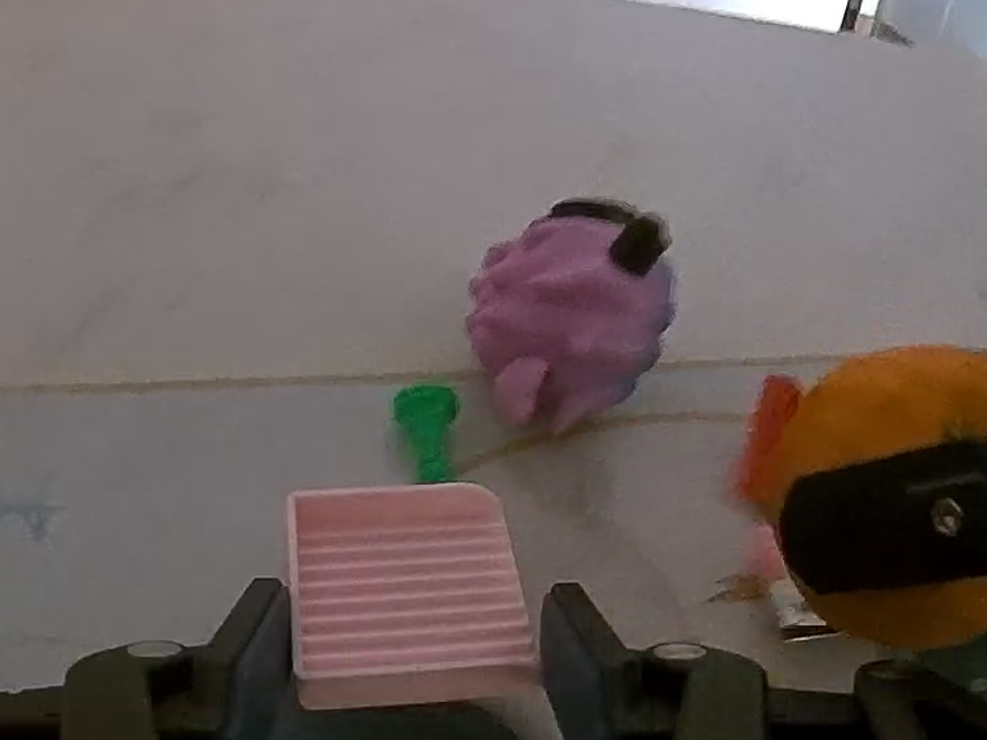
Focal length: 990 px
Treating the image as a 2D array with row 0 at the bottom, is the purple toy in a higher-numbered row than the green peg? Yes.
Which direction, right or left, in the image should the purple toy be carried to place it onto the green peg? Left.
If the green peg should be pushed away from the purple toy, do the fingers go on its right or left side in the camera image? Right.
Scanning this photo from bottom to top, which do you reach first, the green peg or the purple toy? The green peg.
